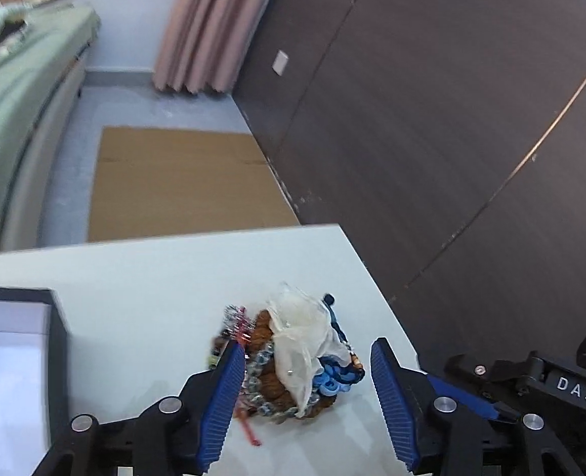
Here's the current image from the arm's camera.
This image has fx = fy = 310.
The range offset of the point at [219, 170] beyond the point at [257, 369] is ninety-five centimetres.
The distance from the camera to the point at [430, 131] is sixty-four centimetres.
Measured point to point, the point at [208, 241] and the point at [308, 254] are eleven centimetres apart.
Of the point at [308, 254] and the point at [425, 121], the camera is closer to the point at [308, 254].
Depth comparison of the point at [103, 389] and the point at [208, 241]: the farther is the point at [208, 241].
